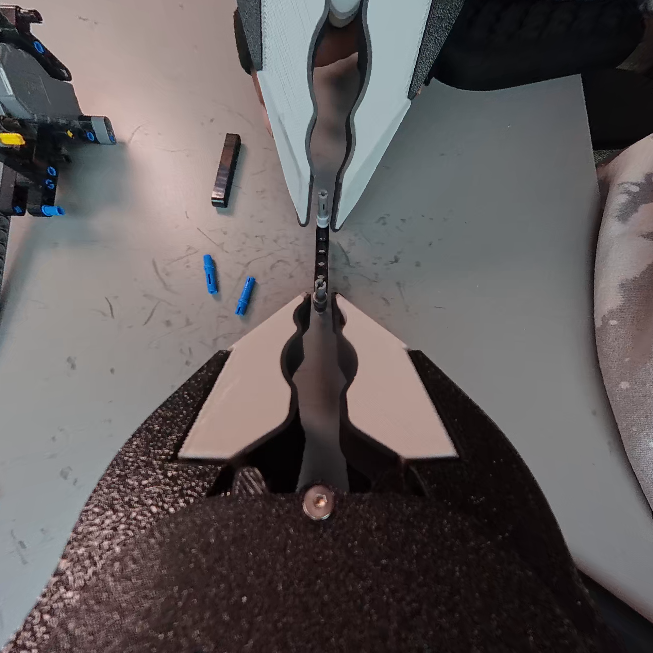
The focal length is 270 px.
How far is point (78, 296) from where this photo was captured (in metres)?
0.161

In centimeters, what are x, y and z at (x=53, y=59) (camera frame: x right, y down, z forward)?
(-15.9, -15.5, 15.9)

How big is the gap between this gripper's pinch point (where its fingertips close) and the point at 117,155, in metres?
0.177

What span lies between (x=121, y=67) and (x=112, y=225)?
0.133m

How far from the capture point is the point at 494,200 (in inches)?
7.21

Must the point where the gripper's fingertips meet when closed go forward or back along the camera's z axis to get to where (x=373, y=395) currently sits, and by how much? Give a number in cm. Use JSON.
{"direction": "back", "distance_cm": 7.3}

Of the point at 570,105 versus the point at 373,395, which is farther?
the point at 570,105

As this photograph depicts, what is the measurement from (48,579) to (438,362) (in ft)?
0.716

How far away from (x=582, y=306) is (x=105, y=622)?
0.232m

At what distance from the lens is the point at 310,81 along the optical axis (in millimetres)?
116

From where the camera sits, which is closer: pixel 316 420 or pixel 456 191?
pixel 316 420

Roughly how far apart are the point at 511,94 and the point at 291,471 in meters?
0.300

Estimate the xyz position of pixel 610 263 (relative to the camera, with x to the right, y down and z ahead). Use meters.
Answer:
(0.163, -0.036, 0.157)

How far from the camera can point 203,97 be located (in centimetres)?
19.8

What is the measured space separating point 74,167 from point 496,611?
28.0cm

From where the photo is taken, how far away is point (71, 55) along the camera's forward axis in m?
0.204

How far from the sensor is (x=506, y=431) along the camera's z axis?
149 millimetres

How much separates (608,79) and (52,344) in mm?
554

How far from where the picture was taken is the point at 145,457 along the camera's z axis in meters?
0.063

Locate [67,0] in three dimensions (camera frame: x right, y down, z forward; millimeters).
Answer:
(-205, -258, 217)

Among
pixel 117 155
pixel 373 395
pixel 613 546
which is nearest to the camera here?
pixel 373 395

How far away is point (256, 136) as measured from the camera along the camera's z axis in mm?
191

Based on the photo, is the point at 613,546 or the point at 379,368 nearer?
the point at 379,368

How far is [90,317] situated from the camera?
158mm

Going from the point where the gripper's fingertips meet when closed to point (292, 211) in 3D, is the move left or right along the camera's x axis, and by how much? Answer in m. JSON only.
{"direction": "left", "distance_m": 0.022}

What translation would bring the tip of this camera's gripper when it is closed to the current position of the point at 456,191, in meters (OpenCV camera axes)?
(0.087, -0.076, 0.031)

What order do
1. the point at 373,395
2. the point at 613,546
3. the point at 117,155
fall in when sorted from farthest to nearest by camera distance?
1. the point at 117,155
2. the point at 613,546
3. the point at 373,395
